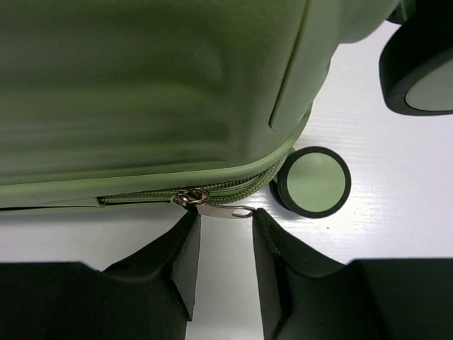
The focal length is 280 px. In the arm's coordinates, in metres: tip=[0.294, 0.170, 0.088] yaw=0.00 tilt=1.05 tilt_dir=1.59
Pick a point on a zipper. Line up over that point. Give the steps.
Zipper: pixel (225, 193)
Where the gripper would land: (231, 219)
Gap right in the image ≈ 0.000 m
Gap up in the image ≈ 0.009 m
Image right, in the arm's axes = (cos(yaw), sin(yaw)) = (cos(0.00), sin(0.00)) = (1.000, 0.000)
Image up, in the arm's axes = (-sin(yaw), cos(yaw)) = (0.000, 1.000)
Move = gap right × image right + gap up × image up = 0.000 × (1.000, 0.000) + 0.009 × (0.000, 1.000) = (0.000, 0.009) m
New position = tip + move = (0.294, 0.170) + (0.000, 0.009) = (0.294, 0.179) m
Length of the move = √(0.000² + 0.009²) = 0.009 m
Lined up before moving (within 0.02 m)? 0.009 < 0.02, so yes
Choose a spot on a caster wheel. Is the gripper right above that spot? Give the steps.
Caster wheel: pixel (312, 185)
Where the gripper would land: (231, 219)
Gap right in the image ≈ 0.062 m
Gap up in the image ≈ 0.023 m
Image right, in the arm's axes = (cos(yaw), sin(yaw)) = (cos(0.00), sin(0.00)) = (1.000, 0.000)
Image up, in the arm's axes = (-sin(yaw), cos(yaw)) = (0.000, 1.000)
Move = gap right × image right + gap up × image up = 0.062 × (1.000, 0.000) + 0.023 × (0.000, 1.000) = (0.062, 0.023) m
New position = tip + move = (0.294, 0.170) + (0.062, 0.023) = (0.356, 0.193) m
Length of the move = √(0.062² + 0.023²) = 0.066 m
Lined up (within 0.02 m)? 0.066 ≥ 0.02, so no
